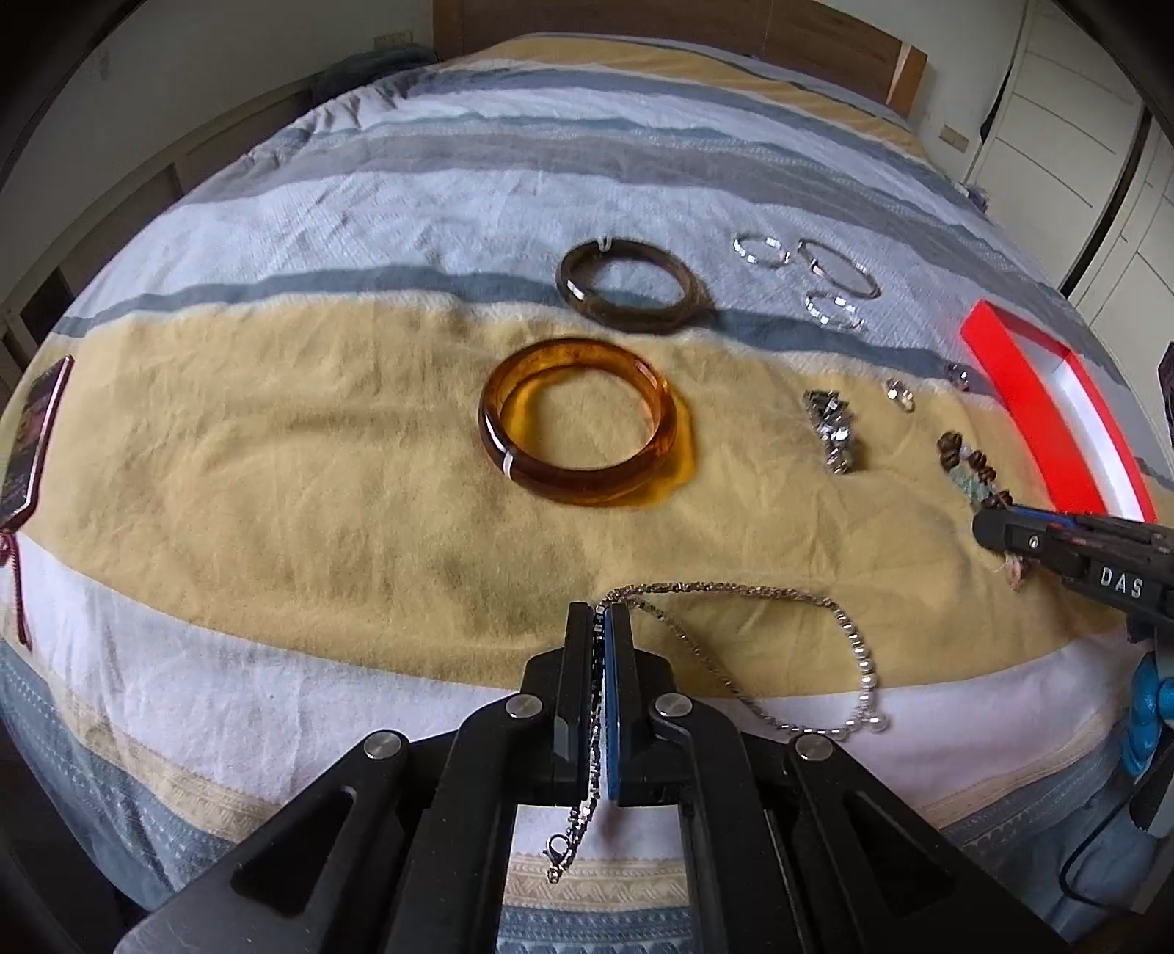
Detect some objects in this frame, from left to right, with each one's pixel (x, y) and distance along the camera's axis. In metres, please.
amber bangle: [544, 479]; 0.151 m
dark brown bangle: [664, 320]; 0.203 m
silver bracelet: [830, 417]; 0.187 m
silver ring: [896, 390]; 0.204 m

